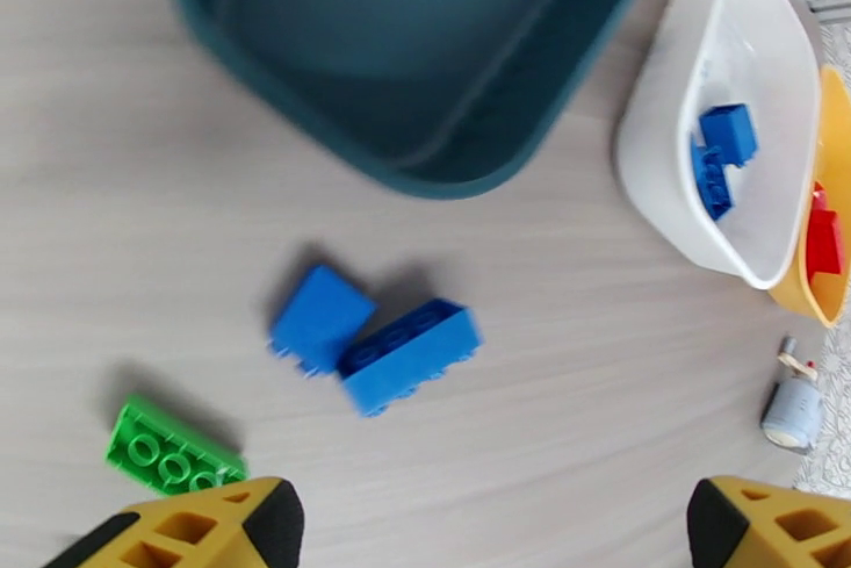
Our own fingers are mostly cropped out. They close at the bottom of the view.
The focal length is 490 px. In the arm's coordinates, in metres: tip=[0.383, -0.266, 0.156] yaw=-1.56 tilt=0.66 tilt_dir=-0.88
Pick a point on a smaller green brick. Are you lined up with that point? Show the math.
Smaller green brick: pixel (159, 451)
Spot straight below the gripper: (330, 378)
Gap right in the picture ≈ -0.079 m
Gap up in the picture ≈ -0.028 m
Picture right, in the arm's axes = (cos(yaw), sin(yaw)) = (cos(-1.56), sin(-1.56)) = (0.011, -1.000)
Picture up, in the arm's axes = (-sin(yaw), cos(yaw)) = (1.000, 0.011)
Move = gap right · picture right + gap up · picture up = -0.079 · (0.011, -1.000) + (-0.028) · (1.000, 0.011) = (-0.029, 0.079) m
Goal = tip + move = (0.383, -0.266) + (-0.029, 0.079) = (0.354, -0.187) m
Distance to move = √((-0.029)² + 0.079²) = 0.084 m
Lined up (within 0.02 m)? 0.084 ≥ 0.02, so no
